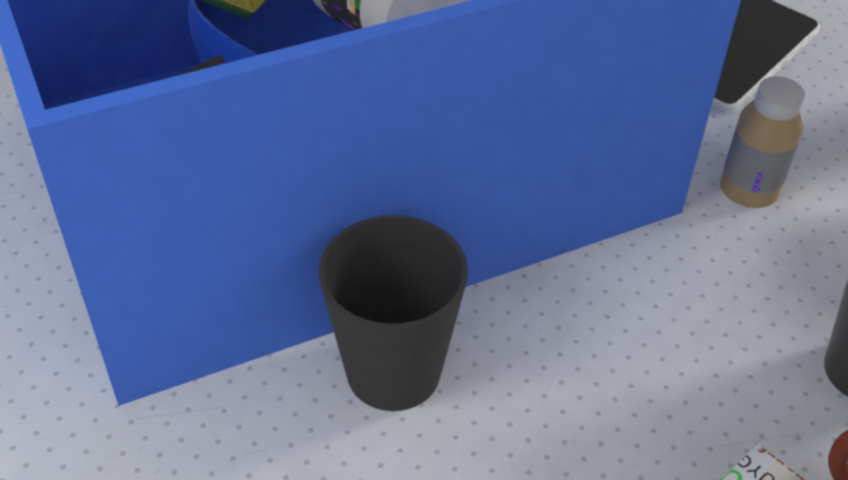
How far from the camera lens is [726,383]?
0.674 meters

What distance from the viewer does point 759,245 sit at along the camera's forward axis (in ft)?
2.470

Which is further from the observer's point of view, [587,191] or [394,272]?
[587,191]

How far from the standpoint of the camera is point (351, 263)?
63.9 cm

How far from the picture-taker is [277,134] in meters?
0.559

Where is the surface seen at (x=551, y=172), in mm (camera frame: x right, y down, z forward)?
(79, -42, 677)

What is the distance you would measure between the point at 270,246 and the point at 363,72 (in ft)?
0.394

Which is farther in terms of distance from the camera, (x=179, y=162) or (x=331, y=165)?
(x=331, y=165)

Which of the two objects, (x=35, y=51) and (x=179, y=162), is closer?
(x=179, y=162)

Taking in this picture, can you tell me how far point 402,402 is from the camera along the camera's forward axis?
648 mm

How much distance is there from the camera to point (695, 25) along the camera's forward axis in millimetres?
639

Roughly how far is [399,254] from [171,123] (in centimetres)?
17.4

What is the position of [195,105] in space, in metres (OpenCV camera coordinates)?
(-0.109, -0.064, 0.524)

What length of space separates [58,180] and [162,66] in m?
0.354

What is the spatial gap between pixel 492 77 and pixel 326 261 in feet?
0.447

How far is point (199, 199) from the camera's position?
22.34 inches

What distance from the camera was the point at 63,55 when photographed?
813 millimetres

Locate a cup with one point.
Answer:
(393,290)
